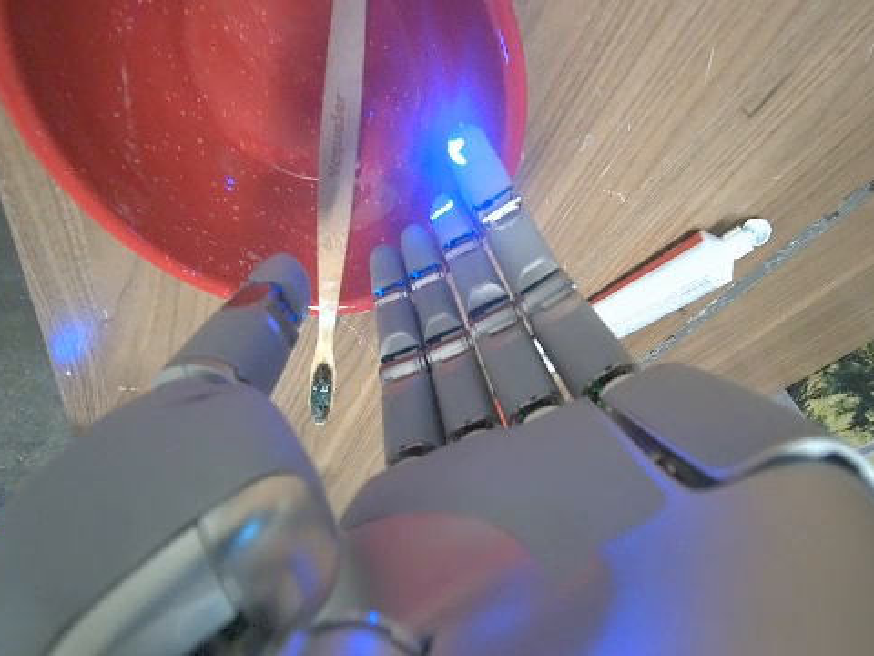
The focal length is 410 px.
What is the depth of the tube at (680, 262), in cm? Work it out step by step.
Real size ≈ 4.0 cm
Edges: (670, 244), (699, 298)
Size in pixels = √((699 − 670)² + (298 − 244)²) = 61 px
Distance from the camera = focal length × real size ÷ size in pixels = 410 × 4.0 ÷ 61 = 26.9 cm
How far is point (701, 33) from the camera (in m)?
0.19
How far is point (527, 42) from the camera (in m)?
0.18
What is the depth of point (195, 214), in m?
0.18
